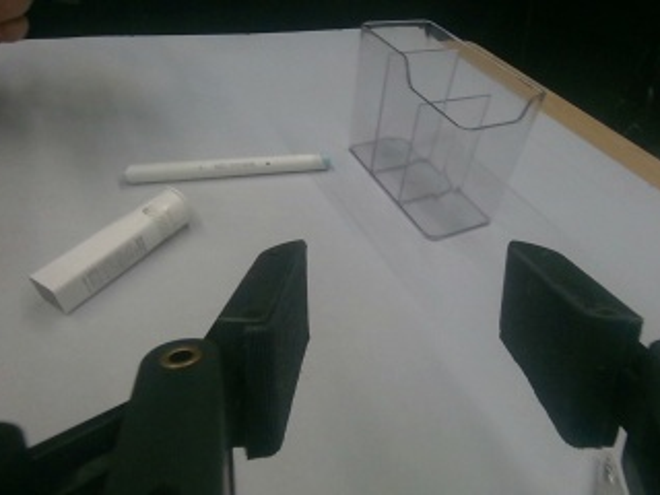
the white pen distance from lens:
33 cm
pixel column 236, row 62 / pixel column 574, row 432 distance:
48 cm
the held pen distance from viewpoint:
not found
